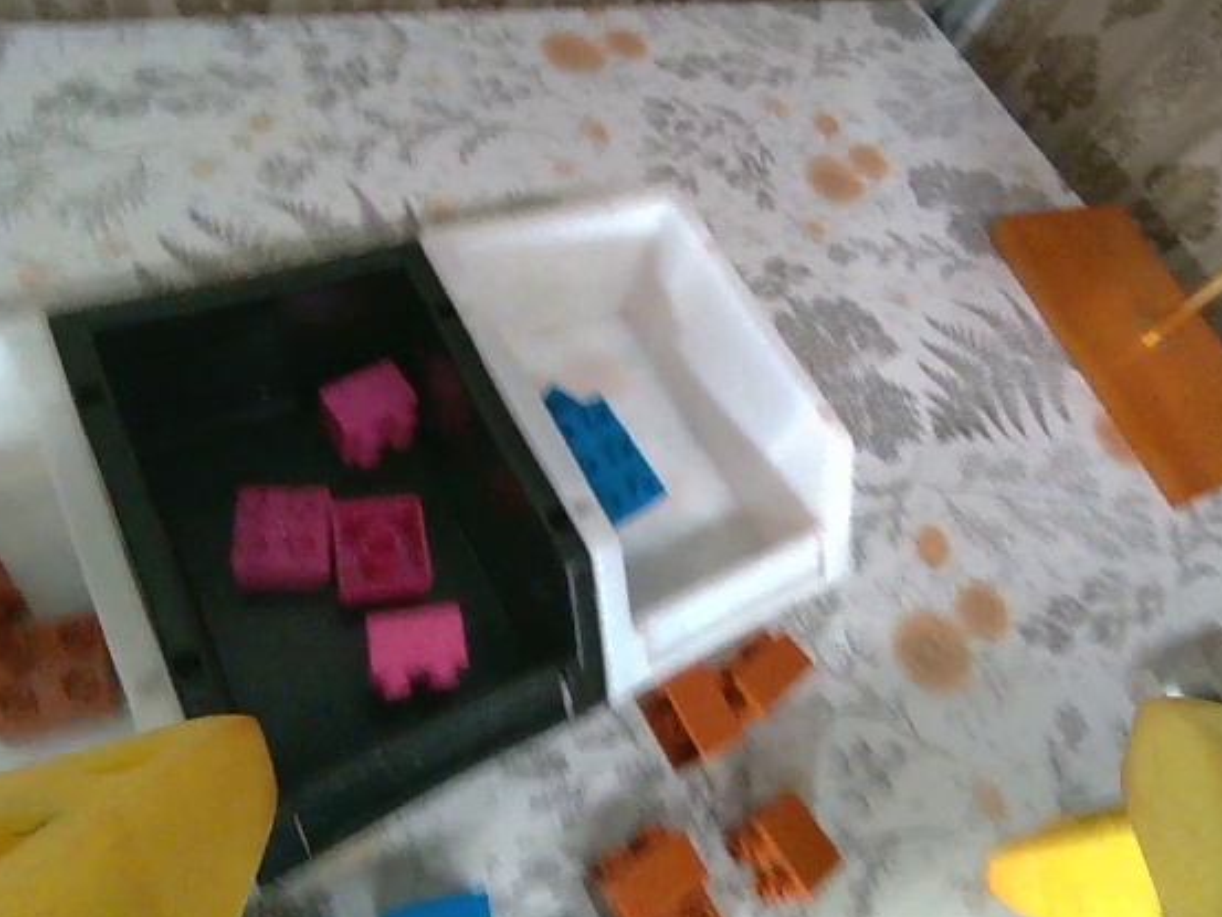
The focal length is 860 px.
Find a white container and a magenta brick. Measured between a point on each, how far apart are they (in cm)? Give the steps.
White container: pixel (599, 297), depth ≈ 40.6 cm
Magenta brick: pixel (378, 533), depth ≈ 31.5 cm
Offset across the image ≈ 12.5 cm
Depth offset = 40.6 - 31.5 = 9.1 cm
Distance = √(offset across the image² + depth offset²) = √(12.5² + 9.1²) = 15.5 cm
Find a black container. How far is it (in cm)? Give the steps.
Location: (193, 385)
Edge pixels: (224, 286), (452, 774)
Apparent size = √((452 - 224)² + (774 - 286)²) = 539 px
Real size ≈ 17.7 cm
Depth = focal length · real size / apparent size = 860 · 17.7 / 539 = 28.2 cm
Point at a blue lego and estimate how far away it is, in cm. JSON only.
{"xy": [624, 485], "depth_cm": 32.9}
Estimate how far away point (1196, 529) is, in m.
0.50
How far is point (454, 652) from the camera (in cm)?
29.4
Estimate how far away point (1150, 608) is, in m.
0.46
